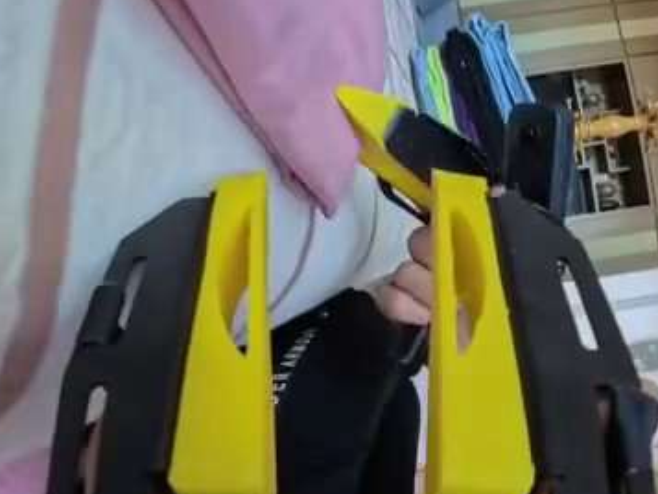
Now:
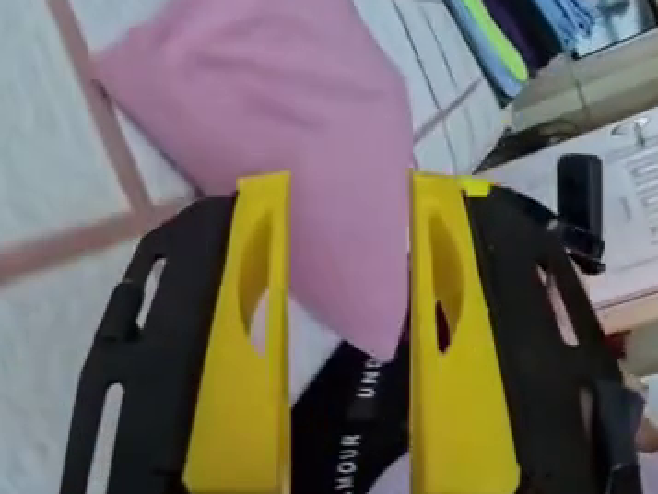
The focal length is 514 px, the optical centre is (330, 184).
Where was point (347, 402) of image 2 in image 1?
hidden
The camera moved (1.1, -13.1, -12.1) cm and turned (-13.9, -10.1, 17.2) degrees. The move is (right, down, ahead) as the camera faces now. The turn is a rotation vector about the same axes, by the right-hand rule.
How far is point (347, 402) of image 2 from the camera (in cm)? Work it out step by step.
Match in image 1: hidden, so can't triangulate
Estimated depth ≈ 51.3 cm
